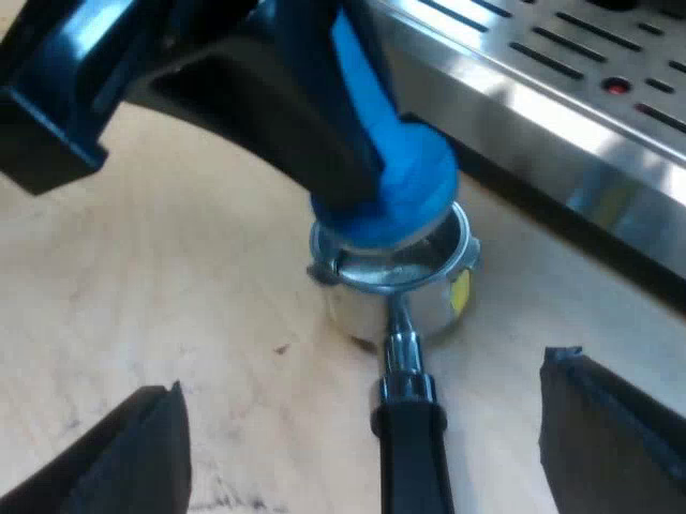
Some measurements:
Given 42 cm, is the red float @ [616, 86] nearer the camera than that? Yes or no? yes
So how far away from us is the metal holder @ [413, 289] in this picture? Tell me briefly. Around 21.9 cm.
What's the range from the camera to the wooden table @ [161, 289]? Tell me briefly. About 28.6 cm from the camera.
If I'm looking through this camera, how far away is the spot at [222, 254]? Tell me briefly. Around 29.5 cm.
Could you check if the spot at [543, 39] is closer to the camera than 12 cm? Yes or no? no
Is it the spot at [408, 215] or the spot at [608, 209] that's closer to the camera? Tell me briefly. The closer one is the spot at [408, 215].
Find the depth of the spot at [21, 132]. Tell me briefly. It's 11.1 cm away.
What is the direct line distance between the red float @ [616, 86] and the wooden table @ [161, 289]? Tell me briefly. approx 20.6 cm
